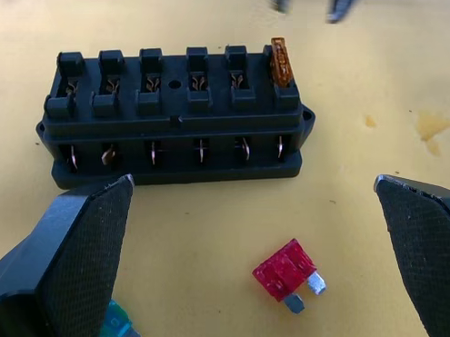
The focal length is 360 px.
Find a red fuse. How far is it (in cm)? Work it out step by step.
Position in the image: (289, 270)
Opposite edges: (272, 294), (312, 260)
Span in pixels = √((312 - 272)² + (294 - 260)²) = 52 px
Real span ≈ 1.8 cm
Distance = focal length × real span / span in pixels = 360 × 1.8 / 52 = 12.5 cm
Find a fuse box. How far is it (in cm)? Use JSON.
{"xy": [175, 119], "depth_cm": 13.2}
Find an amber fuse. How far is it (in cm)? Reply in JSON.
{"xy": [282, 63], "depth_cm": 13.6}
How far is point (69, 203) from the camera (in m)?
0.074
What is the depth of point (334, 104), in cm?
16.9
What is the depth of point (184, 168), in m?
0.141
